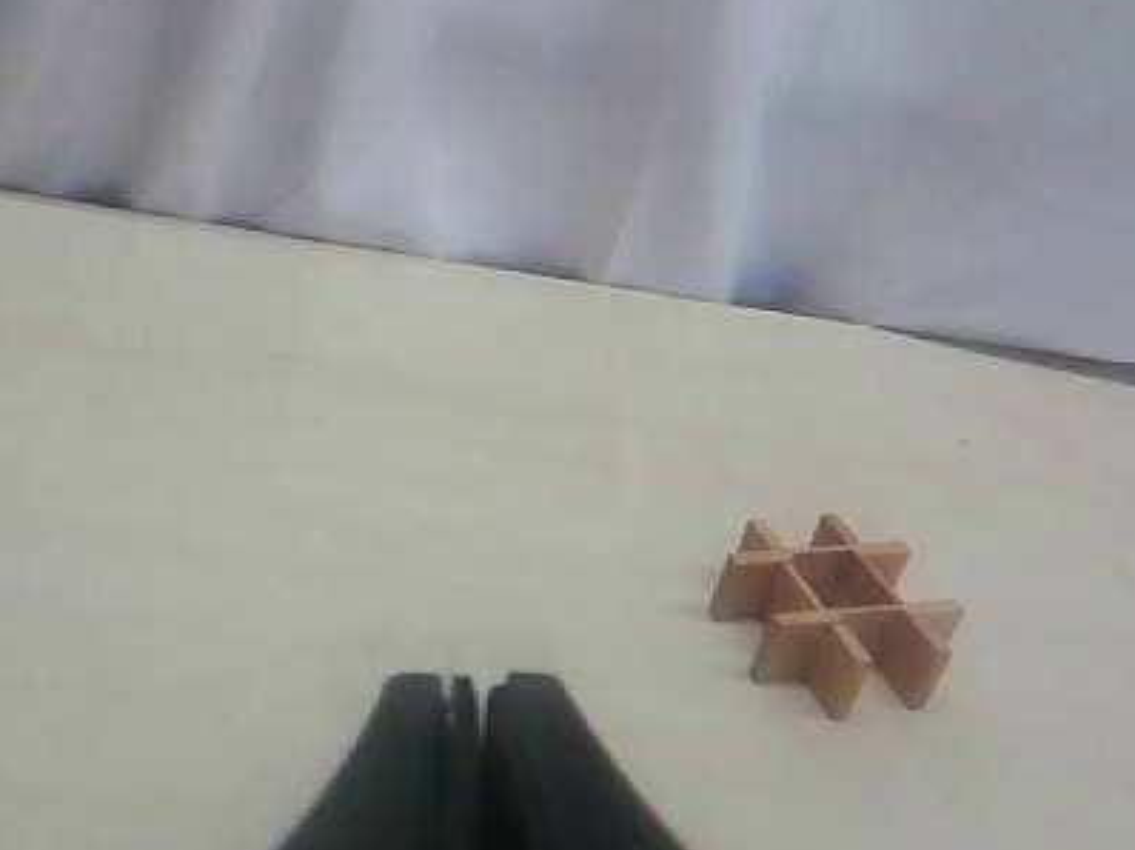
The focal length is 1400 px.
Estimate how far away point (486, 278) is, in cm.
66.5
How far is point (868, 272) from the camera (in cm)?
69.2
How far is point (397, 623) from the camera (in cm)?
43.2
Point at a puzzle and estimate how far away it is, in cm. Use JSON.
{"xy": [834, 617], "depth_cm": 44.8}
